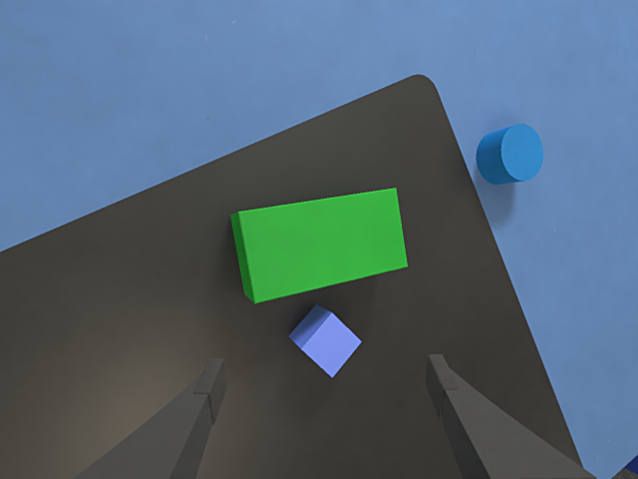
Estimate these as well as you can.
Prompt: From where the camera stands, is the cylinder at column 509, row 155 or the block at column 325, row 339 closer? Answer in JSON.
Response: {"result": "block"}

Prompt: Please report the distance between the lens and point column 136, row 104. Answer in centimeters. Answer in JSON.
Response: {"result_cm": 22.5}

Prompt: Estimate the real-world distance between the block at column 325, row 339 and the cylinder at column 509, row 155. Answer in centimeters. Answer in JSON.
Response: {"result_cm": 21.0}

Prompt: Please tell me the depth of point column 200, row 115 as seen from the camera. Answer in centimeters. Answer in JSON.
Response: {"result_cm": 23.8}

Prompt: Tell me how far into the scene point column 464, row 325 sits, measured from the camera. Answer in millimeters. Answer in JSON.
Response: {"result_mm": 315}

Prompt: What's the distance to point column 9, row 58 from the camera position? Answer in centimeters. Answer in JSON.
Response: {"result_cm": 20.3}

